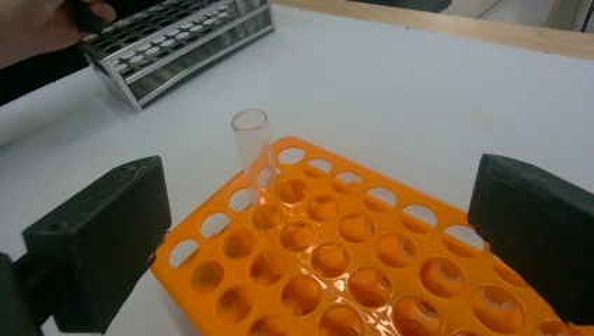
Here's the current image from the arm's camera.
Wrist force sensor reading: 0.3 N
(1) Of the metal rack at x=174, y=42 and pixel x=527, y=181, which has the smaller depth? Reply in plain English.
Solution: Pixel x=527, y=181.
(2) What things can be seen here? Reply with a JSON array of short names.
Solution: ["orange plastic rack", "glass tube", "metal rack", "hand", "black gripper fingers", "white tabletop"]
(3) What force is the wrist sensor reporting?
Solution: 0.3 N
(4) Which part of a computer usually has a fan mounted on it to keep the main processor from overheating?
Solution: The heat sink
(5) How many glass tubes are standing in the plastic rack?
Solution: There is one glass tube in the plastic rack.
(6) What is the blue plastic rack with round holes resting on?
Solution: The plastic rack is actually orange, not blue, and it's resting on a white tabletop.
